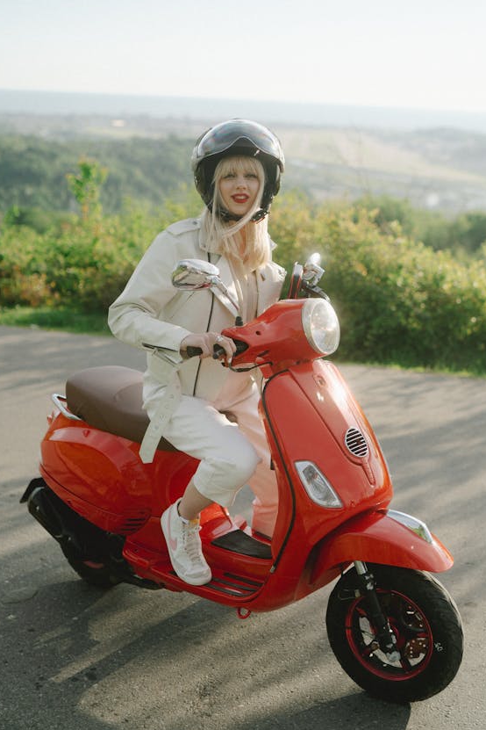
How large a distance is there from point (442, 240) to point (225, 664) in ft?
120

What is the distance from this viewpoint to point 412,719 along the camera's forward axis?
2.67 meters

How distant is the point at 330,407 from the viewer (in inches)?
105

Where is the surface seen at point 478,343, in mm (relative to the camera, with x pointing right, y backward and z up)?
(2213, -7776, 198)

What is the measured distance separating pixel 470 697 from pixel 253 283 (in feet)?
5.29

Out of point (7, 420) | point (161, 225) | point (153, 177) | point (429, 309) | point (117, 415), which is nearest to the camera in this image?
point (117, 415)

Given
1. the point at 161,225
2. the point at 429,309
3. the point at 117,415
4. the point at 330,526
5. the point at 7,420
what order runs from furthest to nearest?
the point at 161,225, the point at 429,309, the point at 7,420, the point at 117,415, the point at 330,526

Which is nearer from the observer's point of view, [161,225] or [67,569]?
[67,569]

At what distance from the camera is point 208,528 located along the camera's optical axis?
3107 mm

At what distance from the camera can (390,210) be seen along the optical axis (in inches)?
1228

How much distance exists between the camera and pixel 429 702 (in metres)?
2.76

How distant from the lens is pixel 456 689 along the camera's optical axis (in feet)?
9.28

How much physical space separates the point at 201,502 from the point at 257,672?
25.4 inches

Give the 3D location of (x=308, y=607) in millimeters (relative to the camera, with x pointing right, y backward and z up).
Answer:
(264, -3357, -975)

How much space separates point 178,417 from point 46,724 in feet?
3.44

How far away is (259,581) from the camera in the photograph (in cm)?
285

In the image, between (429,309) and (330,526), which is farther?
(429,309)

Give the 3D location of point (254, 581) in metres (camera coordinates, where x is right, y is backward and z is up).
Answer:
(0.04, -2.86, -0.74)

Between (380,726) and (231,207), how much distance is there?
177cm

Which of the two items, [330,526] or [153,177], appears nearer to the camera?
[330,526]

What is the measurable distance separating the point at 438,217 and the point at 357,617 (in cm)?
4246

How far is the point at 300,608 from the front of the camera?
11.0 feet

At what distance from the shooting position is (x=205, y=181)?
2.93 meters
